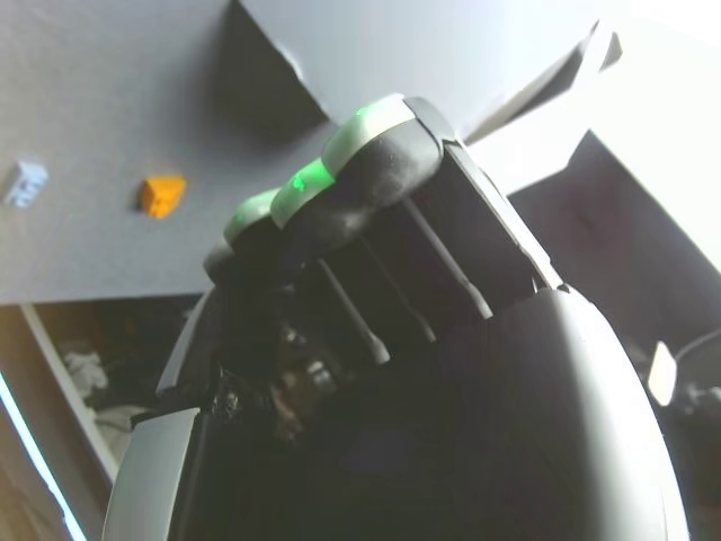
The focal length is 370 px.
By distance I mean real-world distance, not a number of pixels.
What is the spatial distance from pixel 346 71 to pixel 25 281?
0.350 meters

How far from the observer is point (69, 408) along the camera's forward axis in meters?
0.543

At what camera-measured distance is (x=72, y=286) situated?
38.0 centimetres

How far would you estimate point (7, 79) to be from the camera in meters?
0.196

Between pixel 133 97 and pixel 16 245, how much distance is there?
164mm

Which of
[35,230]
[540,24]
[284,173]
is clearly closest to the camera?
[540,24]

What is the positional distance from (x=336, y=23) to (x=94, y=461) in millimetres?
650

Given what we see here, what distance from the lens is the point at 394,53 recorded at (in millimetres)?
203

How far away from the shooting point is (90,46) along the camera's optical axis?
20.9 centimetres

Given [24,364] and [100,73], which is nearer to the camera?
[100,73]

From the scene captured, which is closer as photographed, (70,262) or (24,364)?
(70,262)

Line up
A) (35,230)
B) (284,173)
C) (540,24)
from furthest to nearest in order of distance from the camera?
(284,173)
(35,230)
(540,24)

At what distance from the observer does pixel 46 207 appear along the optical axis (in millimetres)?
282

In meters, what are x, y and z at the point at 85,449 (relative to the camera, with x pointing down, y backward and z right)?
(0.234, -0.529, -0.436)

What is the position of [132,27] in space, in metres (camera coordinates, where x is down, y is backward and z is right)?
(-0.154, -0.214, -0.149)

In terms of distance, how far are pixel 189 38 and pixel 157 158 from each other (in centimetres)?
10.9

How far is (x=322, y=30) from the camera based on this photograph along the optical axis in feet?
0.705

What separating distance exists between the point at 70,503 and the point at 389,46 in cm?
65.3

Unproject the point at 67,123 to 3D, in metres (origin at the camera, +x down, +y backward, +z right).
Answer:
(-0.108, -0.238, -0.209)

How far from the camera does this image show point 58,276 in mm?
352

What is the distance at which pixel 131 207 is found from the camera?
0.340m

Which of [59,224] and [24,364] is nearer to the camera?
[59,224]

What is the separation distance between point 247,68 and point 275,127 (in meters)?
0.079
